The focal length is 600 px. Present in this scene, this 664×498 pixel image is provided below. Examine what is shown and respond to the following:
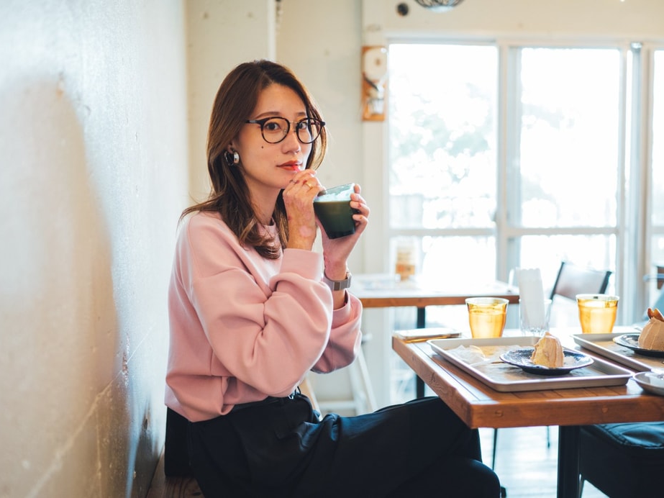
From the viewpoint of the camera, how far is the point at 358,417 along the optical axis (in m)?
1.20

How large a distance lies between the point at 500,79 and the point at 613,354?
2.66 m

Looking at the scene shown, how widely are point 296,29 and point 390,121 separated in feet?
2.49

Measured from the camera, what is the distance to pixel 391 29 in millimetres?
3412

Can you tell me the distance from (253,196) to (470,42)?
106 inches

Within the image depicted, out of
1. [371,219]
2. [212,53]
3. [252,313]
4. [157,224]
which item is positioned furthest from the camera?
[371,219]

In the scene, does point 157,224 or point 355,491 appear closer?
point 355,491

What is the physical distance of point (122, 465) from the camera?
1096mm

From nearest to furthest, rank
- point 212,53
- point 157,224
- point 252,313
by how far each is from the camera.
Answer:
point 252,313 < point 157,224 < point 212,53

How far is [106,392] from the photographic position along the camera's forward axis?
3.28ft

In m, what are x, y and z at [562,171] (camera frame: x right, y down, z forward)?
(1.40, -0.47, 3.65)

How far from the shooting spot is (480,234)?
143 inches

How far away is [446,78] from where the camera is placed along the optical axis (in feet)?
11.7

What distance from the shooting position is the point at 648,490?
1.47 meters

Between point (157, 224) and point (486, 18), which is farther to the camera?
point (486, 18)

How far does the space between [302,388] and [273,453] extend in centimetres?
121

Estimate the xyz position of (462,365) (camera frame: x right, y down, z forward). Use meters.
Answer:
(0.25, 0.22, 1.13)

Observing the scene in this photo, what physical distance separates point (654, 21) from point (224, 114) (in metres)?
3.36

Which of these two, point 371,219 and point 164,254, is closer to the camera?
point 164,254

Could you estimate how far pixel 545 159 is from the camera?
3.63 meters

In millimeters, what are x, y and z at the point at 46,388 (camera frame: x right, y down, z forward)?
(-347, 170, 721)

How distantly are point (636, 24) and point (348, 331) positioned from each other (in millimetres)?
3263

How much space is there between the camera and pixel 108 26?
1057 millimetres
